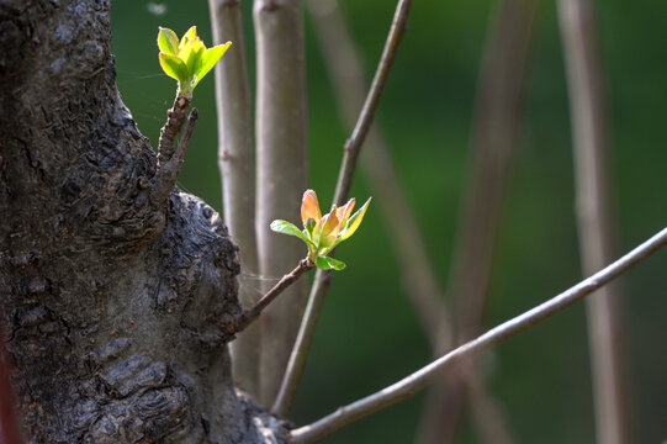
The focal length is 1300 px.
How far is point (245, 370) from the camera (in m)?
0.666
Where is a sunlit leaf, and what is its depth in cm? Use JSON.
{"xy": [210, 61], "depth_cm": 47.6}
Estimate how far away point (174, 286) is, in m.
0.508
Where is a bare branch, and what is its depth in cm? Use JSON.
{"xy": [174, 156], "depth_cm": 47.7}
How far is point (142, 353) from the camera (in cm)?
50.6
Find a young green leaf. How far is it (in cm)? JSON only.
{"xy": [290, 231], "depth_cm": 49.2}
